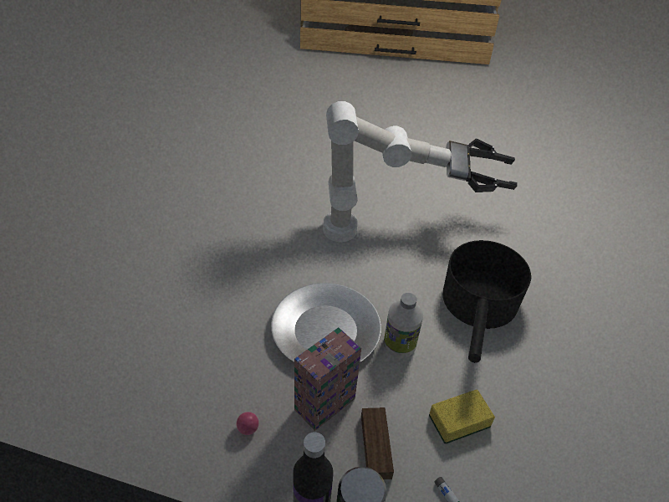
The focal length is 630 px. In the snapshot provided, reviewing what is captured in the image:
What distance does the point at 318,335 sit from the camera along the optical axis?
1274 mm

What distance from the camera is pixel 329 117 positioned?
126.3 cm

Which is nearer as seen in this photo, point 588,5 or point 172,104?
point 172,104

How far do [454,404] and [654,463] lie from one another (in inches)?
14.40

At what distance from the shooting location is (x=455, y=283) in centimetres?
127.8

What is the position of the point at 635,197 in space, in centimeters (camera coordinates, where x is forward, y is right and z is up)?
(163.9, 78.7, 14.1)

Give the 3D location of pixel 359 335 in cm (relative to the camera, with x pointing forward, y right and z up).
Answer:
(127.6, 5.0, -17.3)

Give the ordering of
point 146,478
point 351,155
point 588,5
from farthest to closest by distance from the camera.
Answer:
point 588,5 → point 351,155 → point 146,478

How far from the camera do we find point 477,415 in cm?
112.5

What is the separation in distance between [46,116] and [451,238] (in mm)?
1181

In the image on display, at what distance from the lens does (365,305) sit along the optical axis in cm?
131.7

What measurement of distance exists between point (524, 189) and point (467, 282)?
39.2 centimetres

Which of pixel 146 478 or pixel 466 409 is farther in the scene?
pixel 466 409

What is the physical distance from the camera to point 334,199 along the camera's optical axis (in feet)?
4.53

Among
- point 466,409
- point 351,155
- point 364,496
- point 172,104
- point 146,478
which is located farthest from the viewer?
point 172,104

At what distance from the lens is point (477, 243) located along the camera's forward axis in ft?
4.46

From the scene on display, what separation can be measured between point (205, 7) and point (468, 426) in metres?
1.84

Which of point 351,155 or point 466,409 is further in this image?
point 351,155

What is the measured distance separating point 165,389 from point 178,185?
23.59 inches

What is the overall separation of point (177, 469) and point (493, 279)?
775mm

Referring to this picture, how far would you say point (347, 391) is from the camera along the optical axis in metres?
1.13

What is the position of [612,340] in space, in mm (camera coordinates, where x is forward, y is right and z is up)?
(1304, 579, -187)

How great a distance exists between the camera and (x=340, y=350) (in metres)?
1.06
